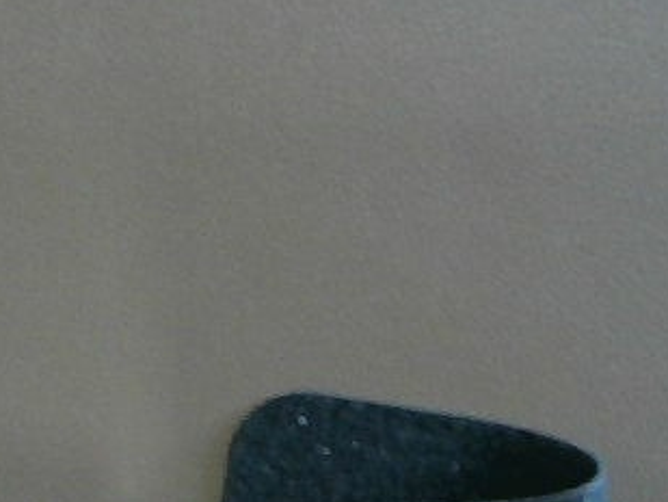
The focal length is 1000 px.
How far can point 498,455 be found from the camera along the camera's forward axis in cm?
14.1

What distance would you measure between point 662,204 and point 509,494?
0.151ft

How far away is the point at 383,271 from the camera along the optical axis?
5.65 inches

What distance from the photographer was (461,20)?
5.51 inches

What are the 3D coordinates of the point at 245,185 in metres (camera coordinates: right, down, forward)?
(-0.013, -0.010, 0.145)

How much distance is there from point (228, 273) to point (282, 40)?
3.5cm

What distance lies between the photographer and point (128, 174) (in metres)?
0.147

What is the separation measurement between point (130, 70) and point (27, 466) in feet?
0.199

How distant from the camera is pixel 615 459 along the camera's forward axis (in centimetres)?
14.2

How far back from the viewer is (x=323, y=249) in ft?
0.474

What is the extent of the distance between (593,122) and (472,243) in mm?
24

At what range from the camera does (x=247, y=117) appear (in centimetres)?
14.4

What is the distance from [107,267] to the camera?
0.148m

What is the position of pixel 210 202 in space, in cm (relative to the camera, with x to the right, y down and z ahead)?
(-1.8, -0.7, 14.6)

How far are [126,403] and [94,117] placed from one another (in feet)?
0.138

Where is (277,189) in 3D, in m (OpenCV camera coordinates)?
(-0.008, -0.009, 0.145)

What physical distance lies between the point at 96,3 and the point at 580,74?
0.071m

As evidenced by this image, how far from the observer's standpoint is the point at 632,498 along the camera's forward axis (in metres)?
0.142
